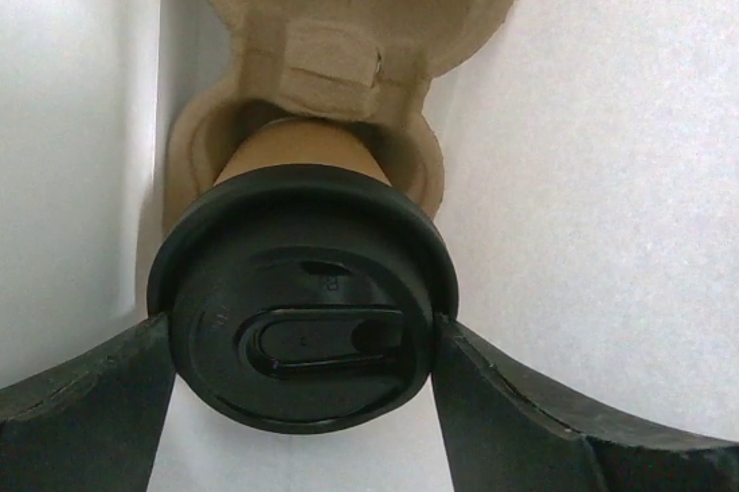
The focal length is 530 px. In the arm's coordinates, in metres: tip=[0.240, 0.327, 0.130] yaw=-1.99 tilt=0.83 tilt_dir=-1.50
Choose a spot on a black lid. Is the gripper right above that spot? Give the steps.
Black lid: at (304, 280)
Going straight down, the gripper lands at: (300, 326)
Gap right in the picture ≈ -0.008 m
Gap up in the picture ≈ 0.023 m
Picture right, in the arm's axes = (cos(yaw), sin(yaw)) = (cos(-1.99), sin(-1.99)) = (-0.407, -0.913)
Picture up, in the arm's axes = (-sin(yaw), cos(yaw)) = (0.913, -0.407)
Move = gap right × picture right + gap up × picture up = -0.008 × (-0.407, -0.913) + 0.023 × (0.913, -0.407) = (0.024, -0.002) m
Target = tip + move = (0.240, 0.327) + (0.024, -0.002) = (0.264, 0.325) m
Distance to move = √(0.024² + (-0.002)²) = 0.024 m
Lined up (within 0.02 m)? 0.024 ≥ 0.02, so no
